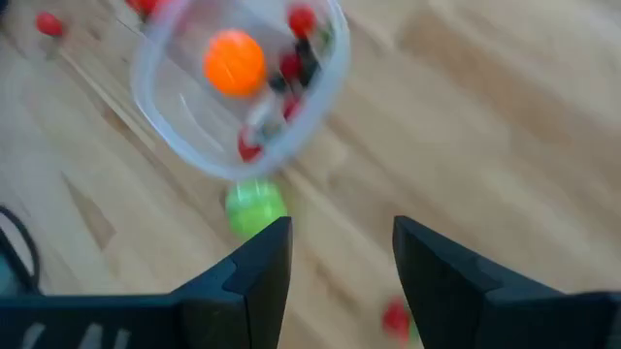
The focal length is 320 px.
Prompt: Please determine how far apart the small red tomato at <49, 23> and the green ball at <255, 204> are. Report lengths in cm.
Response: 36.6 centimetres

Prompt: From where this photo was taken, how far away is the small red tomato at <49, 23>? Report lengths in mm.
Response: 373 millimetres

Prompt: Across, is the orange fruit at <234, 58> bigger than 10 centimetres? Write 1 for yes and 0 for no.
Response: 0

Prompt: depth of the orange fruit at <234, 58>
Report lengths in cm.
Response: 25.8 centimetres

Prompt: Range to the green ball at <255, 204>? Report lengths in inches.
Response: 9.4 inches

